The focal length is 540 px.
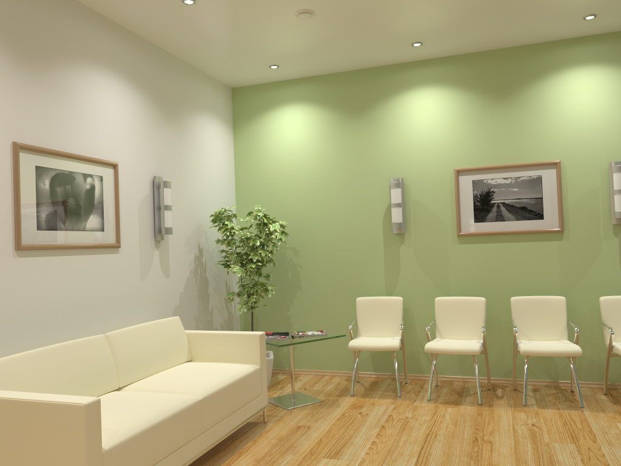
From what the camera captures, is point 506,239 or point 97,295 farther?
point 506,239

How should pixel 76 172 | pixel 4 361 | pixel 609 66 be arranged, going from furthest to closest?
pixel 609 66, pixel 76 172, pixel 4 361

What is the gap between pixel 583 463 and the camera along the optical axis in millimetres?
3400

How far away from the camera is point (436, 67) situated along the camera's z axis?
5.61 meters

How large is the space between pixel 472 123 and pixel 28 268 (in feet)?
13.9

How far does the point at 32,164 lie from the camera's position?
3.59 metres

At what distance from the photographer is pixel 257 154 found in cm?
628

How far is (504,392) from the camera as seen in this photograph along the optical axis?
5.03 m

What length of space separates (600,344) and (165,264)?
415 centimetres

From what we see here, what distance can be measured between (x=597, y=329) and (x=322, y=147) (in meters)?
3.32

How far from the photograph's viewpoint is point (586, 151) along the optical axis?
514cm

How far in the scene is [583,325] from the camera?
5.13 meters

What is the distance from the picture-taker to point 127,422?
2945 mm

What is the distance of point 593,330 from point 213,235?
391 cm

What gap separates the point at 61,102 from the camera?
3859 millimetres

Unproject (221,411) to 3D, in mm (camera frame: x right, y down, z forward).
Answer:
(-615, 1231, 3721)

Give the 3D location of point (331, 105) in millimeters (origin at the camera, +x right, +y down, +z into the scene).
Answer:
(233, -1421, 5985)

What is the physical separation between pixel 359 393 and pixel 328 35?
338 centimetres

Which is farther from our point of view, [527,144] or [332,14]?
[527,144]

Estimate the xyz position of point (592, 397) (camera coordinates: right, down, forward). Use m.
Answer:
(2.51, 1.46, 4.78)

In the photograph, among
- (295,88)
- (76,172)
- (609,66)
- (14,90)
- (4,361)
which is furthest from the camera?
(295,88)

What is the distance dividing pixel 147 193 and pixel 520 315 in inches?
143
